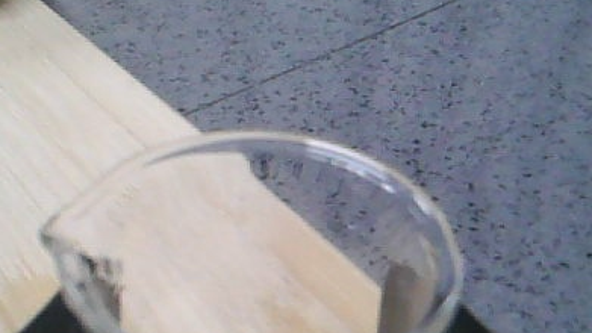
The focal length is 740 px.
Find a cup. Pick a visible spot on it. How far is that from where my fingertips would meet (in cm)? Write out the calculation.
Where the fingertips would meet: at (264, 319), depth ≈ 11.7 cm
Cup: at (262, 282), depth ≈ 12.1 cm
Forward = object depth − fingertip depth = 12.1 − 11.7 = 0.4 cm
Right of the fingertips ≈ 0.0 cm
Down from the fingertips ≈ -0.5 cm
Distance = √(forward² + right² + down²) = √(0.4² + 0.0² + (-0.5)²) = 0.6 cm
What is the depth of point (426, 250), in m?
0.10
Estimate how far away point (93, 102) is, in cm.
23.0
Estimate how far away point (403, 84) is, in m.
0.28
